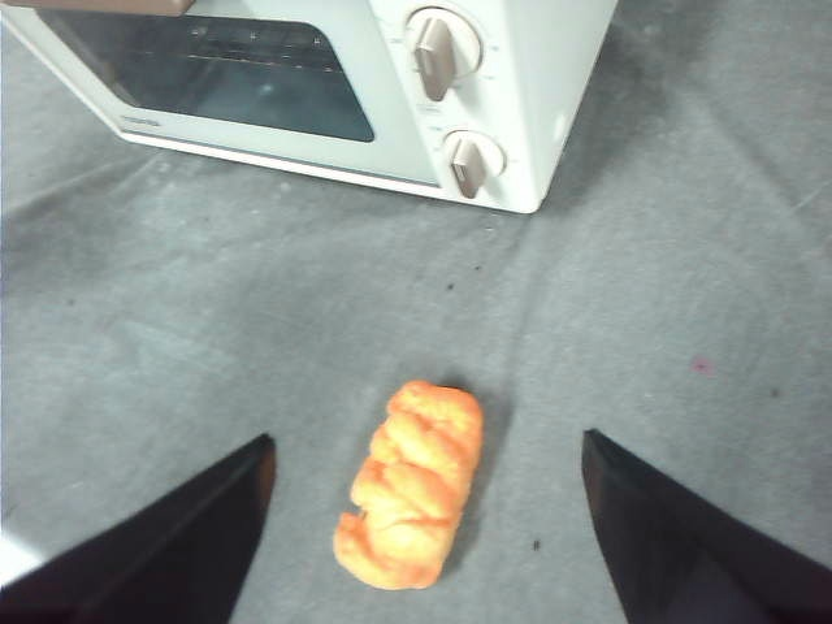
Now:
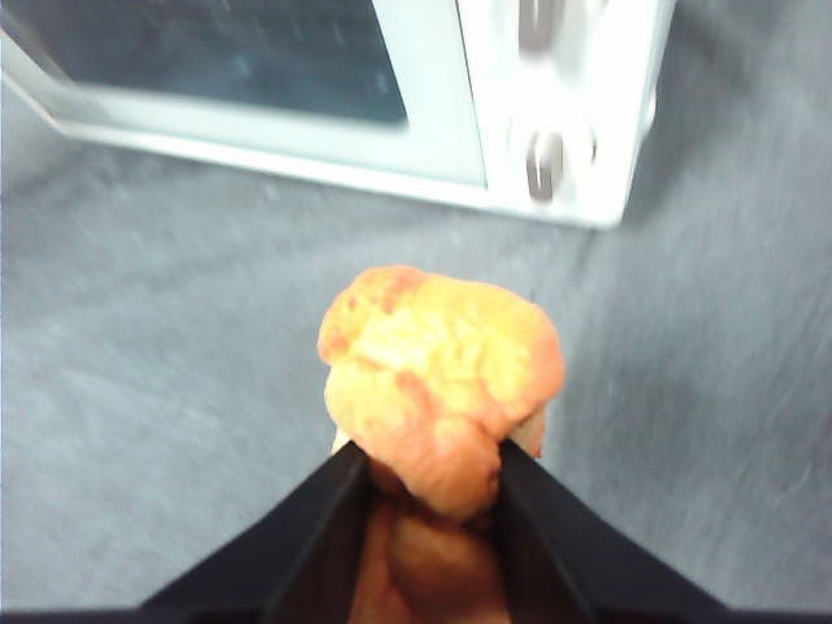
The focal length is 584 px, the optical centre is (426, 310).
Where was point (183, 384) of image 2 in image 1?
[212, 331]
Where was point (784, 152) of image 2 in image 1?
[686, 156]
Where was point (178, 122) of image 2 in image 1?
[214, 132]
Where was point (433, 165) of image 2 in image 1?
[400, 165]
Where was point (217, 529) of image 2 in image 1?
[231, 435]
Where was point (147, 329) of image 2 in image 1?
[187, 291]
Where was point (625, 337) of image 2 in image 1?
[544, 299]
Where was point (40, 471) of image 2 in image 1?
[104, 393]
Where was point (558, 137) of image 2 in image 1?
[476, 144]
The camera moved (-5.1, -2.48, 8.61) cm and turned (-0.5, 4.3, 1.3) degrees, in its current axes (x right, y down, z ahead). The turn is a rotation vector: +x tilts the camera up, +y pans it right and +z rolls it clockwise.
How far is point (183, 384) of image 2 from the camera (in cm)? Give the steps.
In image 1: (212, 331)
Lens distortion: small
Without the rotation = (212, 331) rotated by (0.5, -4.3, -1.3) degrees = (161, 332)
Disparity in y = 332 − 384 = -52 px
Pixels from centre = 332 − 310 = 22 px
Depth = (focal length × move down − pixels from centre × move ahead) / disparity = (584 × (-2.48) − 22 × 8.61) / (-52) = (-1448.32 − 189.42) / (-52) = -1637.74 / (-52) = 31.5 cm
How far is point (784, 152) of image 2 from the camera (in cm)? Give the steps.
In image 1: (686, 156)
Lens distortion: small
Without the rotation = (686, 156) rotated by (0.5, -4.3, -1.3) degrees = (632, 150)
Disparity in x = 632 − 784 = -152 px
Pixels from centre = 632 − 426 = 206 px
Depth = (focal length × move right − pixels from centre × move ahead) / disparity = (584 × (-5.1) − 206 × 8.61) / (-152) = (-2978.4 − 1773.66) / (-152) = -4752.06 / (-152) = 31.3 cm
